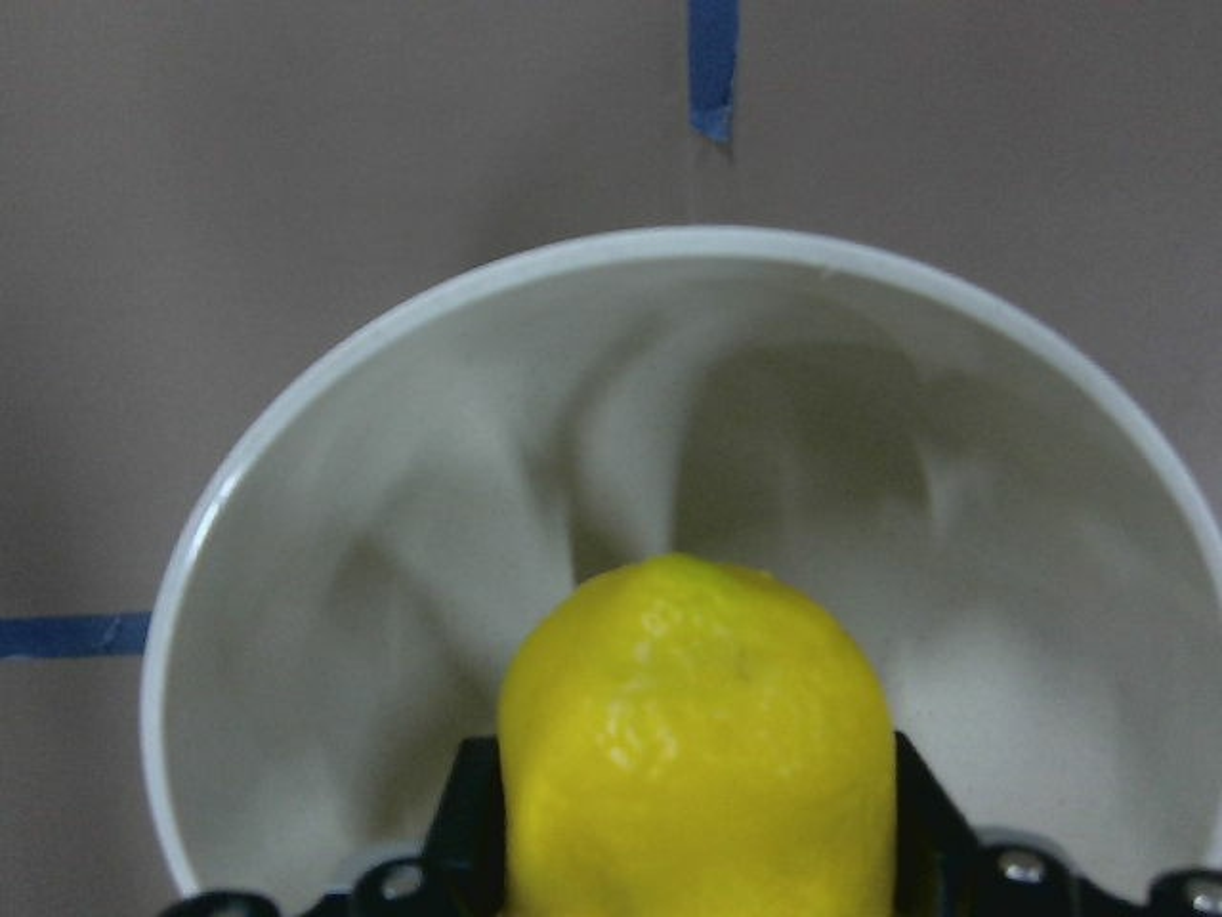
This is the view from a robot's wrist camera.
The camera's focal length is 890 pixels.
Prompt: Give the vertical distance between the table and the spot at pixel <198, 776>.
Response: 67 millimetres

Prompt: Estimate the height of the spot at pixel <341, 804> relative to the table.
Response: 43 millimetres

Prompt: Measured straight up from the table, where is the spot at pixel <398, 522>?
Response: 17 millimetres

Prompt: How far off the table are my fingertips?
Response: 39 millimetres

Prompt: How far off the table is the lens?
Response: 184 millimetres

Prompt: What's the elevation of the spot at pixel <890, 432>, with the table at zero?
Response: 0 millimetres

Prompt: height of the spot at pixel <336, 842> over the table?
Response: 47 millimetres

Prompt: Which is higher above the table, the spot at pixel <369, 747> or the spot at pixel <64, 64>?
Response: the spot at pixel <369, 747>

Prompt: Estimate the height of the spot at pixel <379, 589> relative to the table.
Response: 22 millimetres

